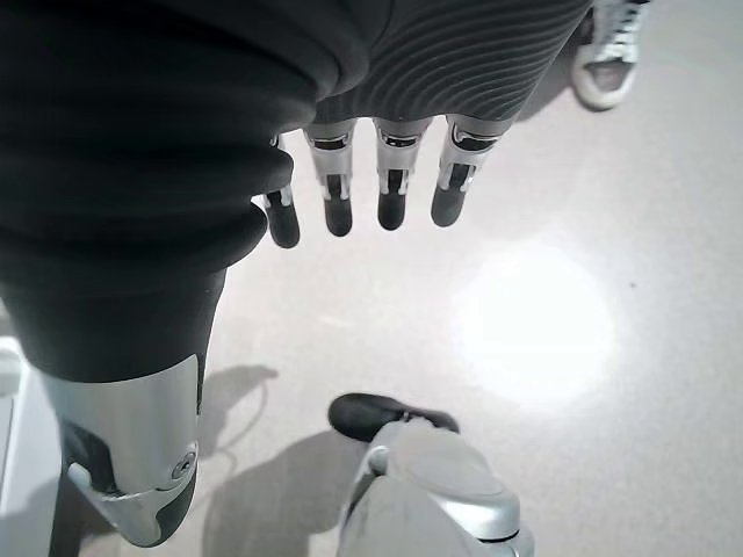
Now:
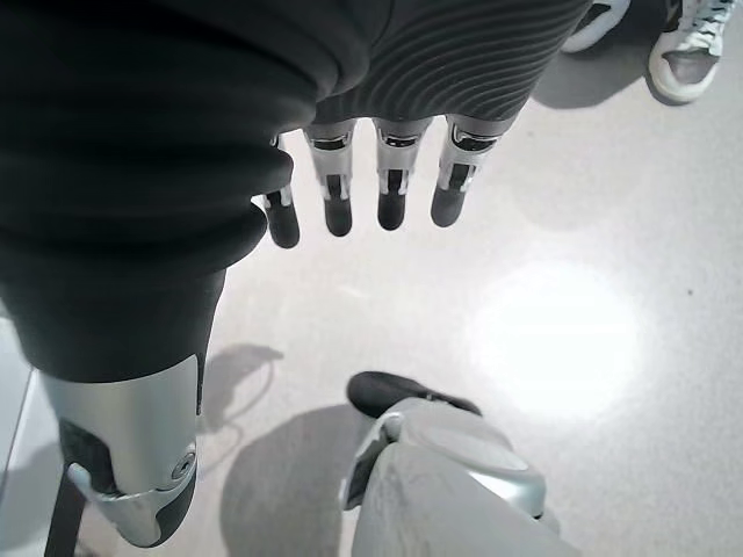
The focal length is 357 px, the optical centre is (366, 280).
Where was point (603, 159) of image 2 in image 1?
[541, 168]
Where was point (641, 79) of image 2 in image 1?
[567, 91]
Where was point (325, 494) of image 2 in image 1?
[316, 524]
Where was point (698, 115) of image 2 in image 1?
[621, 119]
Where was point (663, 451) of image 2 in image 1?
[627, 437]
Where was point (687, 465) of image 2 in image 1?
[651, 447]
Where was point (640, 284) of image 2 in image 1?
[587, 282]
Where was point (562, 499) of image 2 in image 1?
[541, 495]
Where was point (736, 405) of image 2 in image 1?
[687, 385]
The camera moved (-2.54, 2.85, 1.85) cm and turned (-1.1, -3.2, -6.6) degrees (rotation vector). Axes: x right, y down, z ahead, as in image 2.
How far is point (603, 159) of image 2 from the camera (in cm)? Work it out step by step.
In image 1: (541, 168)
Lens distortion: small
With the camera's turn undone = (541, 168) rotated by (1.1, 3.2, 6.6) degrees = (580, 180)
Shift in x = 580 − 603 = -23 px
Pixels from centre = 580 − 366 = 214 px
Depth = (focal length × move right − pixels from centre × move ahead) ÷ shift = (357 × (-2.54) − 214 × 1.85) ÷ (-23) = (-906.78 − 395.9) ÷ (-23) = -1302.68 ÷ (-23) = 56.6 cm
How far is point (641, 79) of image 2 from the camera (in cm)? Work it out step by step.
In image 1: (567, 91)
Lens distortion: small
With the camera's turn undone = (567, 91) rotated by (1.1, 3.2, 6.6) degrees = (618, 102)
Shift in x = 618 − 641 = -23 px
Pixels from centre = 618 − 366 = 252 px
Depth = (focal length × move right − pixels from centre × move ahead) ÷ shift = (357 × (-2.54) − 252 × 1.85) ÷ (-23) = (-906.78 − 466.2) ÷ (-23) = -1372.98 ÷ (-23) = 59.7 cm
